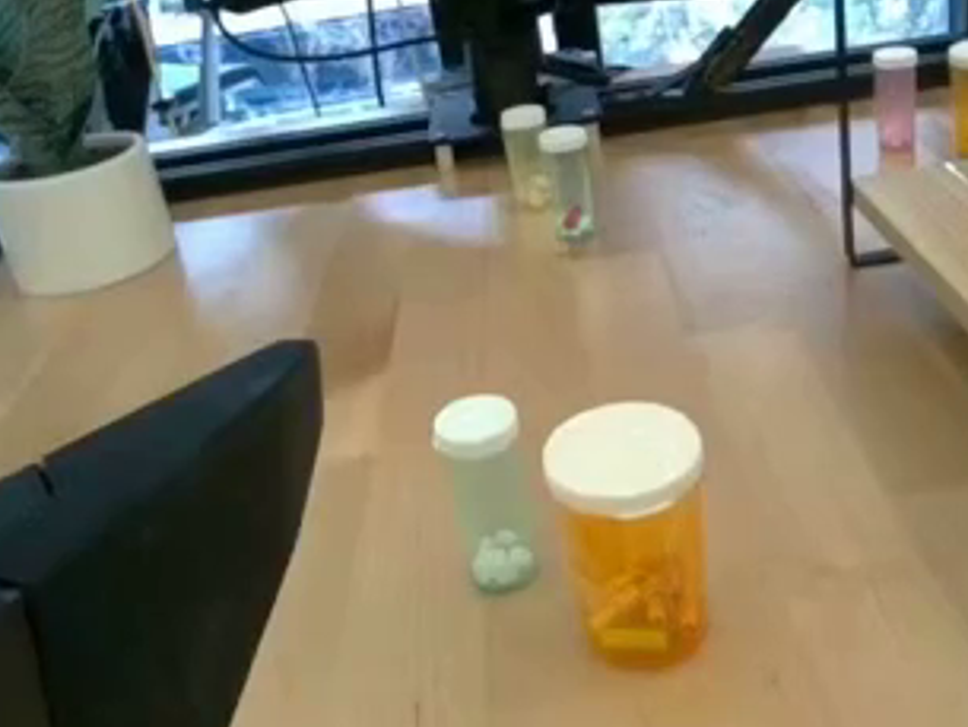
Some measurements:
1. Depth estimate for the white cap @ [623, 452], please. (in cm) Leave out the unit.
29.5
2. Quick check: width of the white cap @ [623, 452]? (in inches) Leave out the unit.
1.8
